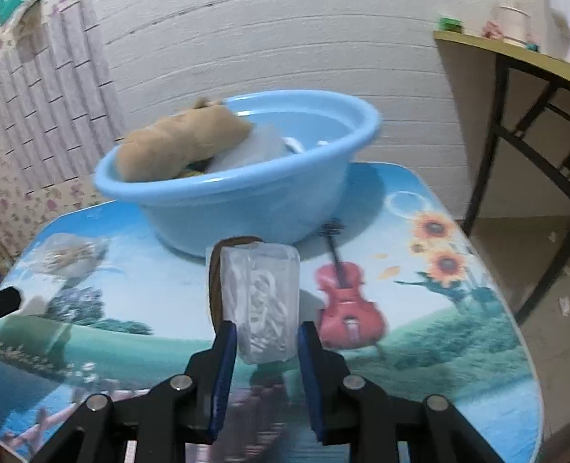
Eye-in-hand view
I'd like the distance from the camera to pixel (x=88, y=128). Approx. 703 mm.
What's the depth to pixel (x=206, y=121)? Approx. 198 mm.
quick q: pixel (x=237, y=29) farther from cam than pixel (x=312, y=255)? Yep.
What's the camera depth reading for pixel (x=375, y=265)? Approx. 210 mm.
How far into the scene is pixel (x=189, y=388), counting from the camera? Approx. 68 mm.
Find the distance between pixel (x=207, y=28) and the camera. Approx. 560 mm.
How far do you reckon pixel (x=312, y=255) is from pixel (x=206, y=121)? Approx. 136 mm.
